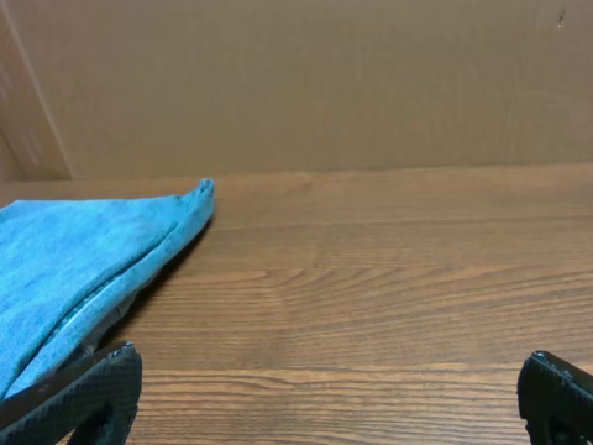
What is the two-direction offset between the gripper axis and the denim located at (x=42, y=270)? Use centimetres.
Move the gripper 27.2 cm to the left and 13.0 cm down.
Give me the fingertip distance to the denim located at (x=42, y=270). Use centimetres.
38.7 cm, roughly.
